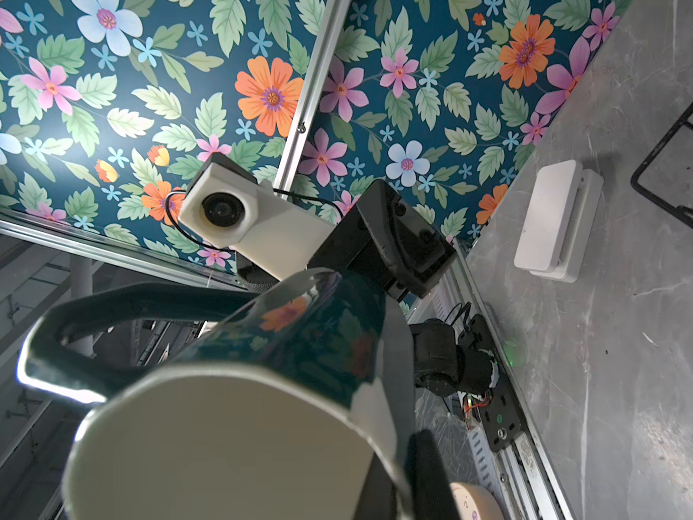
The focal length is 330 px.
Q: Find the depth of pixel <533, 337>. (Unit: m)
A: 0.43 m
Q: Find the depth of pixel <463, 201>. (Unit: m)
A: 0.68 m
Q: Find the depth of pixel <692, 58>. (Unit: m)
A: 0.31 m
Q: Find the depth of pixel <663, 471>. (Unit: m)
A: 0.25 m
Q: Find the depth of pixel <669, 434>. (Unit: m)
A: 0.25 m
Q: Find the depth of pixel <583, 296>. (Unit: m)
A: 0.37 m
